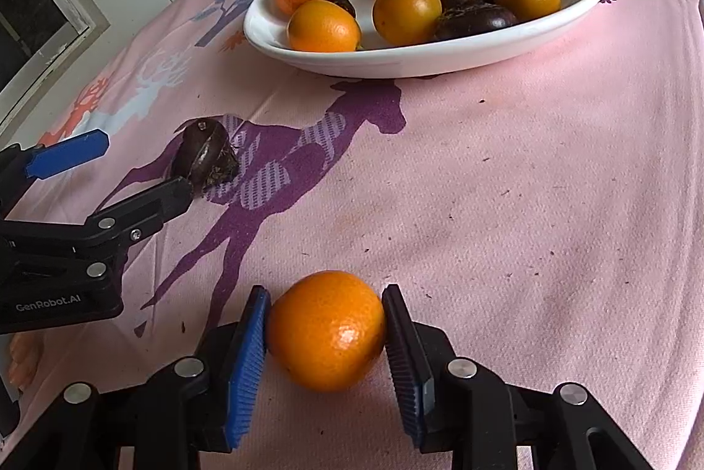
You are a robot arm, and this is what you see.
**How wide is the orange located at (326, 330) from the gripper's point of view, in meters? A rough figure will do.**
Probably around 0.03 m.

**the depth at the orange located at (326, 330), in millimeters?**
Approximately 98 mm.

